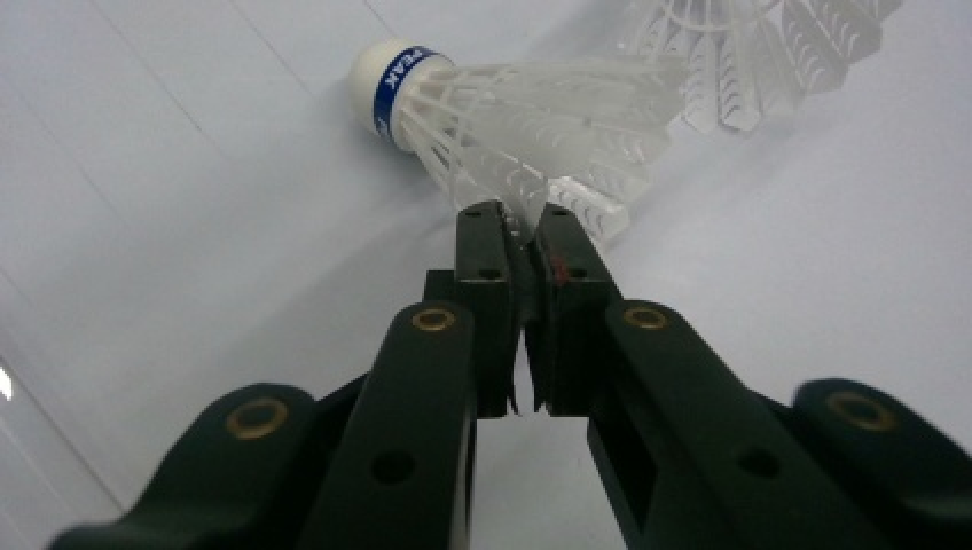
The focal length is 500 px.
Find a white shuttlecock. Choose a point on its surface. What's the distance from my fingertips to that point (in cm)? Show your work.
Where the fingertips would meet: at (508, 253), depth ≈ 10.8 cm
White shuttlecock: at (530, 134), depth ≈ 11.2 cm
Ahead = object depth - fingertip depth = 11.2 - 10.8 = 0.4 cm
Right of the fingertips ≈ 0.5 cm
Down from the fingertips ≈ -2.7 cm
Total distance = √(ahead² + right² + down²) = √(0.4² + 0.5² + (-2.7)²) = 2.8 cm
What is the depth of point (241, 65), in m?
0.141
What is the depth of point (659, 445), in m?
0.061
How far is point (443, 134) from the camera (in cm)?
11.5
